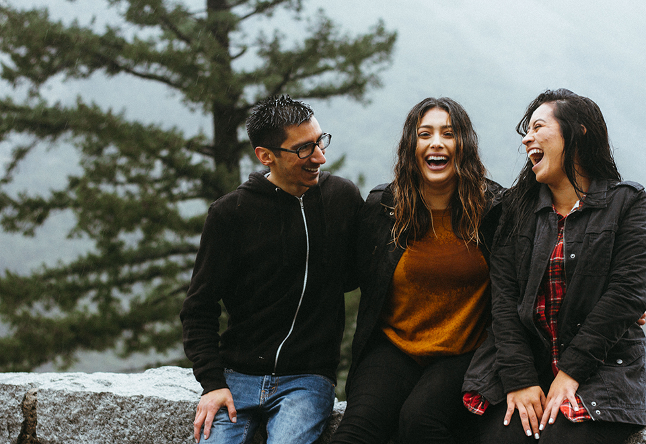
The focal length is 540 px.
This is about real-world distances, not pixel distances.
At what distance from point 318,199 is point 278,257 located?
332mm

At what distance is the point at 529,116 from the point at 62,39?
7.00 metres

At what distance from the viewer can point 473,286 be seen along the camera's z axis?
7.29 feet

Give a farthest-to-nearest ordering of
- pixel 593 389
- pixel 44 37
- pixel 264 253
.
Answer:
pixel 44 37 > pixel 264 253 > pixel 593 389

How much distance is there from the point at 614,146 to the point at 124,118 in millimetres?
6663

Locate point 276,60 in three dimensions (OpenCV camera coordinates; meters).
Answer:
(-0.66, -2.31, 7.79)

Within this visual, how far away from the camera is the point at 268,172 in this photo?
252cm

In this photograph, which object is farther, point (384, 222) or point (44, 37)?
point (44, 37)

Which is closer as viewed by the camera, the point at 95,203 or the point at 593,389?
the point at 593,389

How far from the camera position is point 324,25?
25.6 ft

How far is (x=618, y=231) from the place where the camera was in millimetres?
1892

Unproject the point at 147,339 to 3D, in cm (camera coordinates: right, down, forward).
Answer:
(-257, 171, 793)

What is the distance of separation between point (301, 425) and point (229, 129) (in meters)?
6.36

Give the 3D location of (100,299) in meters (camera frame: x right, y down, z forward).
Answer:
(-3.13, 1.10, 7.66)

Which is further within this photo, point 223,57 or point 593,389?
point 223,57

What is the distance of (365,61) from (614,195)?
6340 mm

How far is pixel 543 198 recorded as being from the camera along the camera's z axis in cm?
209

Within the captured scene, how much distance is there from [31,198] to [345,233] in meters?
6.97

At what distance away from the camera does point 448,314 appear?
220cm

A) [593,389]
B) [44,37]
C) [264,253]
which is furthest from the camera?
[44,37]

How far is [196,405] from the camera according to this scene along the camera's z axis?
7.47 ft

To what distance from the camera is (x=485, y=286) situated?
2223 millimetres

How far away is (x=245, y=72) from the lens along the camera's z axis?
25.2 feet
